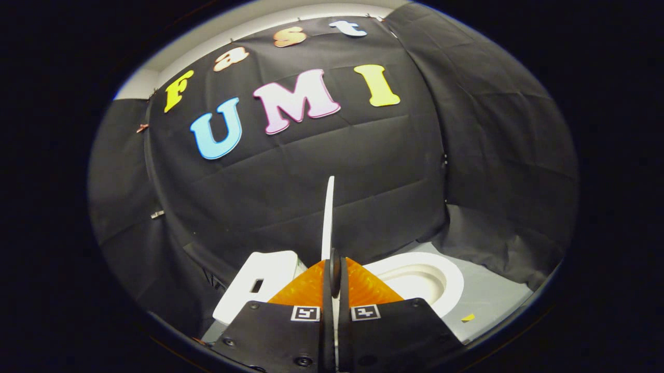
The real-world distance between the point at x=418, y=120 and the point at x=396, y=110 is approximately 6 inches.
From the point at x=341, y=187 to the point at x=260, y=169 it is 15 inches.
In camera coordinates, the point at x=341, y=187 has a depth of 29 inches.
